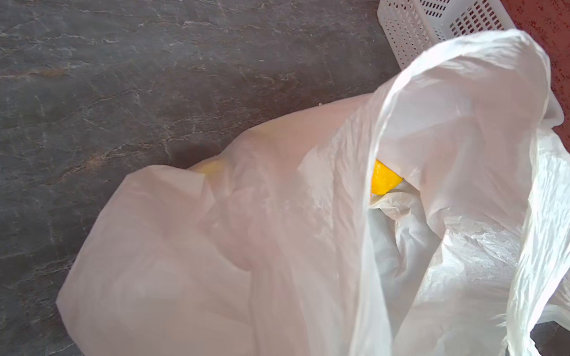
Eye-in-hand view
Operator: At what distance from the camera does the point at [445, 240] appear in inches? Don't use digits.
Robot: eleven inches
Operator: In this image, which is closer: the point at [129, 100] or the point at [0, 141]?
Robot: the point at [0, 141]
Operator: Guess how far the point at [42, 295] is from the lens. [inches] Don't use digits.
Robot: ten inches
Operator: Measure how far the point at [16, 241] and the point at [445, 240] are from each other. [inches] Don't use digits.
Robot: fifteen inches
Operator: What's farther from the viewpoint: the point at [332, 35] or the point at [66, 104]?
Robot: the point at [332, 35]
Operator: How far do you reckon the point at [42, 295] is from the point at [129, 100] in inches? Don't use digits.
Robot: seven inches
